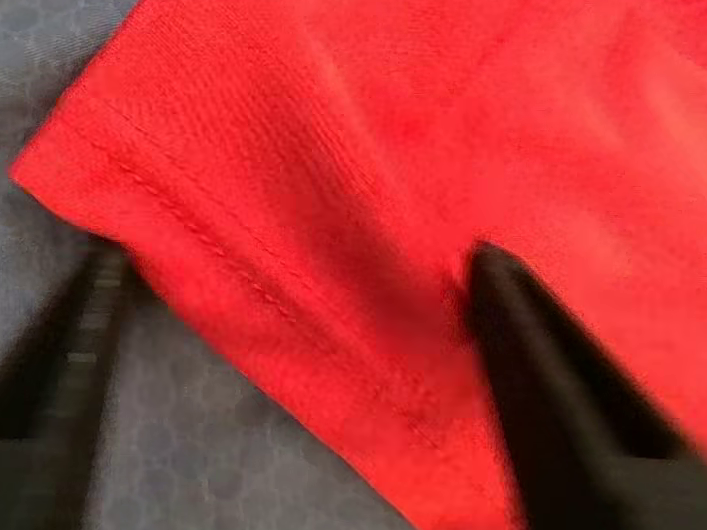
Query: Judge whether the surface at column 580, row 62 lies more than 26 cm away from the camera. Return a boolean.
Result: false
Query: Tell me how far into the scene the surface at column 487, row 221 sits, measured from the camera. Use centimetres. Answer in a sentence.
Result: Looking through the camera, the surface at column 487, row 221 is about 12.8 cm away.
Query: Distance of the surface at column 293, row 255 relative to the surface at column 580, row 62, in centimetres? Answer in a sentence.
Result: Going straight from the surface at column 580, row 62 to the surface at column 293, row 255 covers 6.6 cm.
